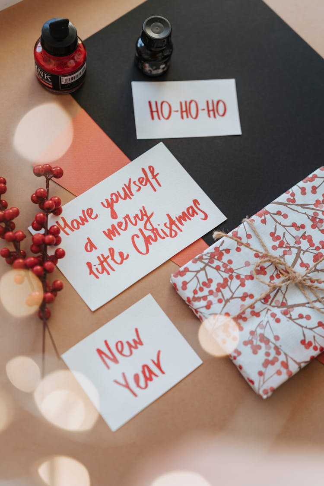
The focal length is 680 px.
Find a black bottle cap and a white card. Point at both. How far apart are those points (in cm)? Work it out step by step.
Black bottle cap: pixel (58, 37), depth ≈ 58.6 cm
White card: pixel (131, 225), depth ≈ 61.7 cm
Difference in the image plane ≈ 17.2 cm
Depth difference = 61.7 - 58.6 = 3.1 cm
Distance = sqrt(difference in the image plane^2 + depth difference^2) = sqrt(17.2^2 + 3.1^2) = 17.5 cm
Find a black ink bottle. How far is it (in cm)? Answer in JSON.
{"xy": [154, 46], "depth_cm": 61.6}
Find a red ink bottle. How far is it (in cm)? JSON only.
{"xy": [59, 56], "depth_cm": 59.7}
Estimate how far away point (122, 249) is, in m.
0.610
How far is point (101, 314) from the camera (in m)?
0.597
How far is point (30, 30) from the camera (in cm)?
64.5
